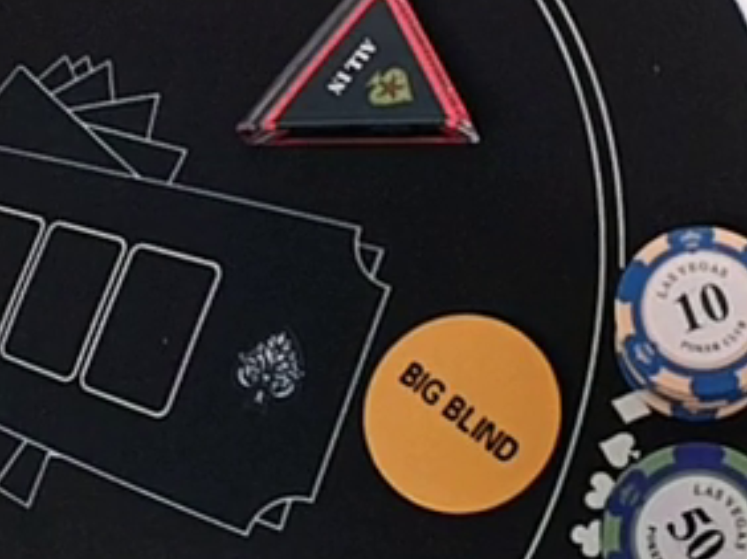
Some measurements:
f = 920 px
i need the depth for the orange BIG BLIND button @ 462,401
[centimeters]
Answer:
~22.1 centimeters
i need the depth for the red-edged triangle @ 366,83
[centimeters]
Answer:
~25.2 centimeters
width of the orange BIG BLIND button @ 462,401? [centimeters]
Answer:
~4.9 centimeters
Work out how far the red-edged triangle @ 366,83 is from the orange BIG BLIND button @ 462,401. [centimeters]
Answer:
~9.6 centimeters
